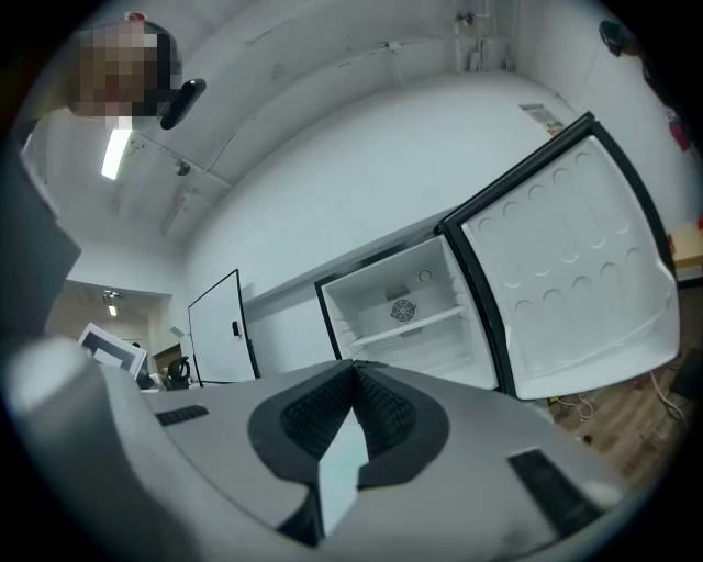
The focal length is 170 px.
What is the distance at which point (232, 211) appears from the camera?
5.415 feet

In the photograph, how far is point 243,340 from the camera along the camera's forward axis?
1.05 m

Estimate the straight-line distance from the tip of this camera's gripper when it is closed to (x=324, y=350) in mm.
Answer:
1150

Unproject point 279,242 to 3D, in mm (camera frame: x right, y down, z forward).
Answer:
(-583, -289, 1244)

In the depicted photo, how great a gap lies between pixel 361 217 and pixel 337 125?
1.12 meters

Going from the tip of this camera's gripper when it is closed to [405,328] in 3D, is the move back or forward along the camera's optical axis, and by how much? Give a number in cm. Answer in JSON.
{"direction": "forward", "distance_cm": 34.1}

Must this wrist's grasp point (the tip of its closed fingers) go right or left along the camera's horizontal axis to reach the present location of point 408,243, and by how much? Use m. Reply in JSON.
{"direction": "right", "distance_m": 0.152}

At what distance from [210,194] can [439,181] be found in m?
2.71

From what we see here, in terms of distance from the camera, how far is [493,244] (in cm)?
26.6

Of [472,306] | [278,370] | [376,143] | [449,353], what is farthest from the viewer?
[278,370]

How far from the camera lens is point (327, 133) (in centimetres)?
127.9

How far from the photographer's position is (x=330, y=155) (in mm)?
1210

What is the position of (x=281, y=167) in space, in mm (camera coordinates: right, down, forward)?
(-718, -1124, 1422)

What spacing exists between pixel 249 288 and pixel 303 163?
48.22 inches

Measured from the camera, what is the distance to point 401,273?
1.959 feet

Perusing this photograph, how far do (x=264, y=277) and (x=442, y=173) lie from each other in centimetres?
148.2

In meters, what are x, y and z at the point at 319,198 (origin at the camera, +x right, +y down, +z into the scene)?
(-0.254, -0.605, 1.168)

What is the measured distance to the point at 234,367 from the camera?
1076 mm

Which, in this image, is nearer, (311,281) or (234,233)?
(311,281)

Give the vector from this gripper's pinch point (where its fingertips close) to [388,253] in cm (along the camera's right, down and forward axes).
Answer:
(10.1, -12.0, 32.7)

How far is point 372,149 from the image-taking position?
106.8cm

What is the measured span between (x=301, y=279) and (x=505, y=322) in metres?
1.16

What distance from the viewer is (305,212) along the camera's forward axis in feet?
3.91

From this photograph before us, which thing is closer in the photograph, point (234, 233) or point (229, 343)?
point (229, 343)

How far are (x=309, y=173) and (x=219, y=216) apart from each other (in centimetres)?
150.8

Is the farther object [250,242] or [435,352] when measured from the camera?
[250,242]

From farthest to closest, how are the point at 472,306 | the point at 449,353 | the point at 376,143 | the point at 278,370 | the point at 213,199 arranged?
the point at 213,199, the point at 278,370, the point at 376,143, the point at 449,353, the point at 472,306
